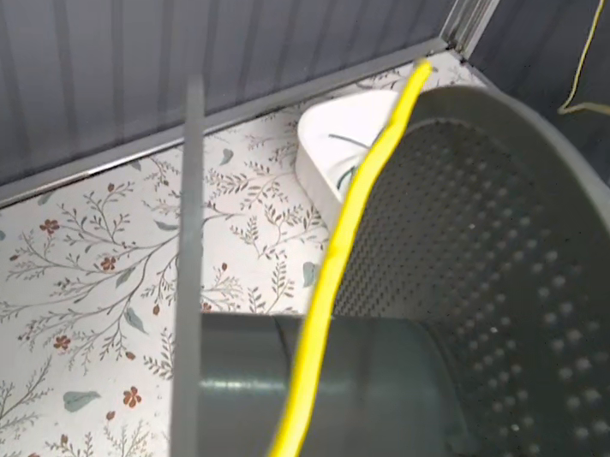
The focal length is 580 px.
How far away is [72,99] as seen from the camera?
0.578 metres

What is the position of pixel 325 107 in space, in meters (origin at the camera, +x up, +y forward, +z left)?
(0.125, 0.659, -0.017)

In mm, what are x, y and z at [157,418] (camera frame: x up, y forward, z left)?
(-154, 482, 129)

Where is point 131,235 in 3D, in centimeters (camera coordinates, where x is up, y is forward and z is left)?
(-0.7, 57.7, 18.2)

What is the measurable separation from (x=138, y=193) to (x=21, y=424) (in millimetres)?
255

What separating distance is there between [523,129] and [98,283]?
0.486 m

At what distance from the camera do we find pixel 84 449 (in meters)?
0.451

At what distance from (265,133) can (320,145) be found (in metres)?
0.075

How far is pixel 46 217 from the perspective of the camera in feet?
1.848

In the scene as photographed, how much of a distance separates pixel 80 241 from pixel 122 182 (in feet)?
0.282

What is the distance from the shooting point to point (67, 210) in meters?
0.575

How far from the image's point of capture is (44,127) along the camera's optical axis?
57.9 cm

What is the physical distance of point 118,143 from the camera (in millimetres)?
671

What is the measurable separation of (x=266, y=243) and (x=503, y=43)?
49.3 centimetres

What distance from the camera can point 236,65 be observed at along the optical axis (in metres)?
0.700

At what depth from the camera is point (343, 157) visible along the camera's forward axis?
0.692 metres

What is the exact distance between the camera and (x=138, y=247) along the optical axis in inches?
22.54

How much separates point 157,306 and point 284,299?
126mm
